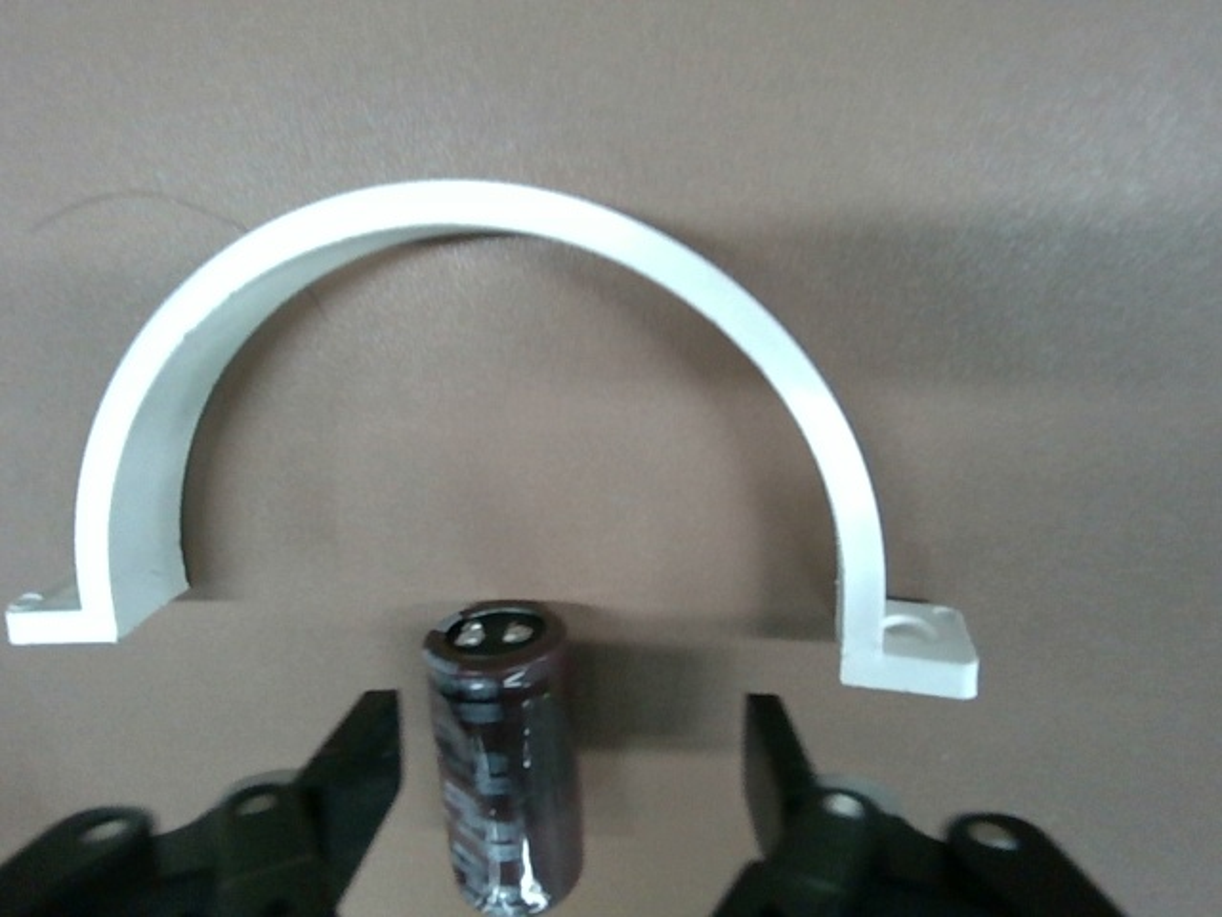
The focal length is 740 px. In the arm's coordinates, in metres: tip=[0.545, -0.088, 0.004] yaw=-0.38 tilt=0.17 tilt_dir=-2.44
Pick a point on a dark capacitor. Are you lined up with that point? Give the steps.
Dark capacitor: pixel (501, 755)
Where the gripper would land: (570, 746)
Error right in the image ~ -0.012 m
Error up in the image ~ 0.007 m
Image right, in the arm's axes = (cos(yaw), sin(yaw)) = (cos(-0.38), sin(-0.38)) = (0.929, -0.371)
Image up, in the arm's axes = (-sin(yaw), cos(yaw)) = (0.371, 0.929)
Move = error right * image right + error up * image up = -0.012 * (0.929, -0.371) + 0.007 * (0.371, 0.929) = (-0.009, 0.011) m
Target = tip + move = (0.545, -0.088) + (-0.009, 0.011) = (0.536, -0.077) m
Distance to move = sqrt((-0.009)**2 + 0.011**2) = 0.014 m
Lined up (within 0.02 m)? 0.014 < 0.02, so yes
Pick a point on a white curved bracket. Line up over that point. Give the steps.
White curved bracket: pixel (478, 220)
Where the gripper would land: (570, 746)
Error right in the image ~ -0.010 m
Error up in the image ~ 0.110 m
Image right, in the arm's axes = (cos(yaw), sin(yaw)) = (cos(-0.38), sin(-0.38)) = (0.929, -0.371)
Image up, in the arm's axes = (-sin(yaw), cos(yaw)) = (0.371, 0.929)
Move = error right * image right + error up * image up = -0.010 * (0.929, -0.371) + 0.110 * (0.371, 0.929) = (0.032, 0.106) m
Target = tip + move = (0.545, -0.088) + (0.032, 0.106) = (0.577, 0.018) m
Distance to move = sqrt(0.032**2 + 0.106**2) = 0.111 m
Lined up already (within 0.02 m)? 0.111 >= 0.02, so no
